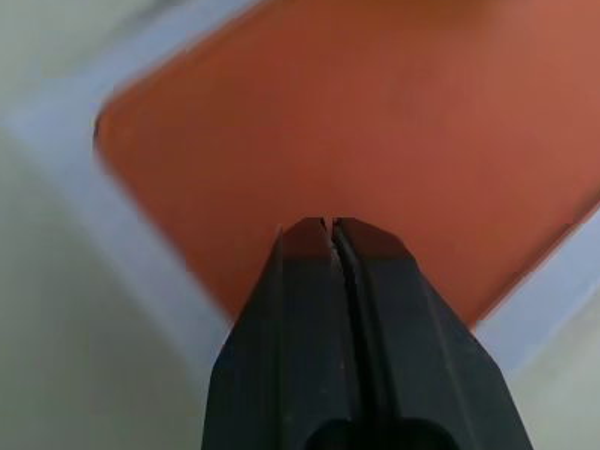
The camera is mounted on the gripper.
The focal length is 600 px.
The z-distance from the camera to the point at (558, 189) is 11.8cm.
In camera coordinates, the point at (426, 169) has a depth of 11.5cm.
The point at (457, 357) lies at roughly 6.7cm from the camera.
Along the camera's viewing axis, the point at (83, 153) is 11.4cm out.
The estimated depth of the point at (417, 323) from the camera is 6.8cm.
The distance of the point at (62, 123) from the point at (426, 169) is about 7.3cm.
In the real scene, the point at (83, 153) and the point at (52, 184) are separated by 0.9cm, point to point.
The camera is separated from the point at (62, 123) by 11.7cm.
